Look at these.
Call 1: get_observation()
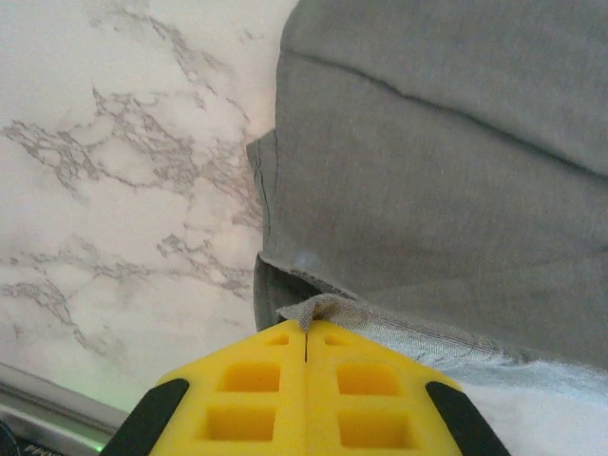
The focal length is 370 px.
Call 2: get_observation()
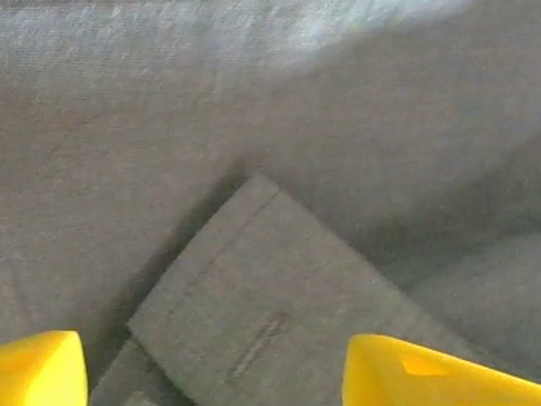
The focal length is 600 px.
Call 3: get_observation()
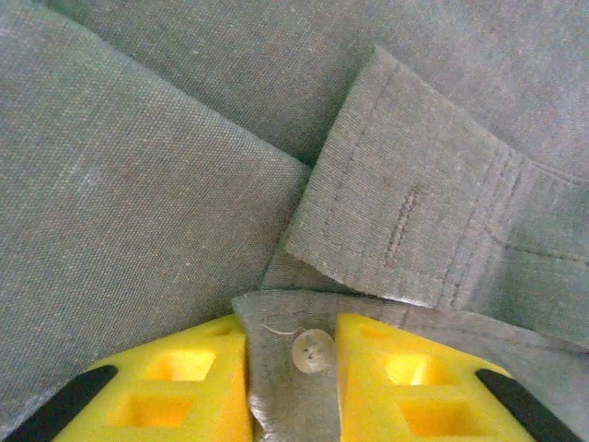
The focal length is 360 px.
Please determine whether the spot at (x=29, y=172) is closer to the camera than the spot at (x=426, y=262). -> Yep
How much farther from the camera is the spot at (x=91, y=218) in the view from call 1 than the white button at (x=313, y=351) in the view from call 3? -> 4.4 inches
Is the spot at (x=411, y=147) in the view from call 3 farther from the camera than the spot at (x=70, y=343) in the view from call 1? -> Nope
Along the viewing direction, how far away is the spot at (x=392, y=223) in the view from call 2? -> ~7.1 inches
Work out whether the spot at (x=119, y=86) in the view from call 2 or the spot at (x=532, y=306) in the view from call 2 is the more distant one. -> The spot at (x=532, y=306) in the view from call 2
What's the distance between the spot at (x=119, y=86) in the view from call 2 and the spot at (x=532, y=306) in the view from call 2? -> ~4.9 inches
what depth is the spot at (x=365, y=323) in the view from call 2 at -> ~5.8 inches
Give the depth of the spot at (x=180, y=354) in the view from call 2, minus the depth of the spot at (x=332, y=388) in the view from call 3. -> 2.2 inches
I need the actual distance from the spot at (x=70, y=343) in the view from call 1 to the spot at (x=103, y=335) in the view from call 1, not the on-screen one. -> ~0.6 inches
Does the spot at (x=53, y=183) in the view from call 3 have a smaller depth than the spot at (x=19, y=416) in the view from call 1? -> Yep
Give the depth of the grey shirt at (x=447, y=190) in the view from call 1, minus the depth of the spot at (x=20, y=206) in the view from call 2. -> 3.0 inches
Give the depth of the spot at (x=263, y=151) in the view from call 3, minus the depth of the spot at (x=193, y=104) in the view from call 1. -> -5.4 inches
